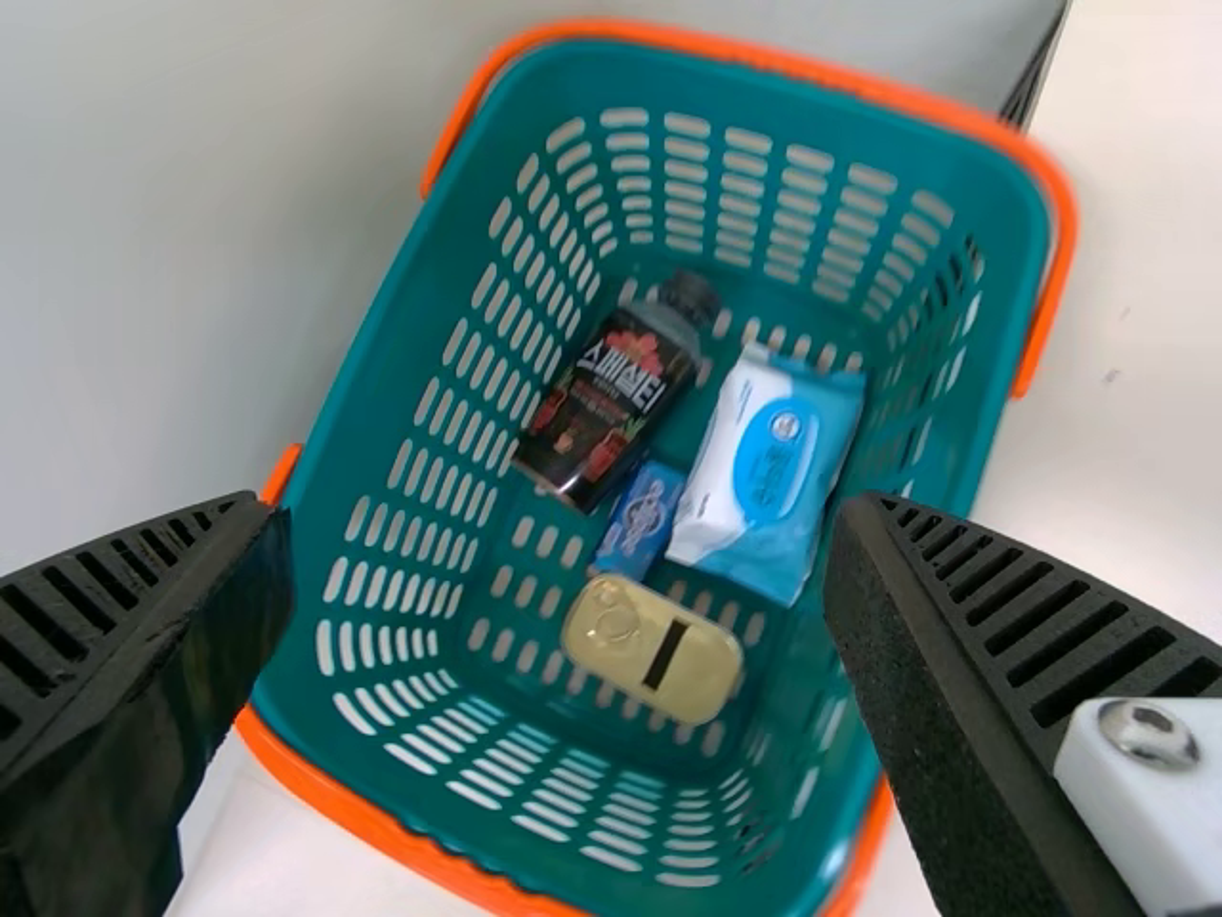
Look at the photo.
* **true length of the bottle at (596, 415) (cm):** 16.4
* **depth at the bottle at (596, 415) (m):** 0.444
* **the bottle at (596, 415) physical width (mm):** 63
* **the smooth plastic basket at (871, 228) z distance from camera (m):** 0.407
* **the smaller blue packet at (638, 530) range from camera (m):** 0.468
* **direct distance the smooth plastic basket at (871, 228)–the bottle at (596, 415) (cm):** 18.6
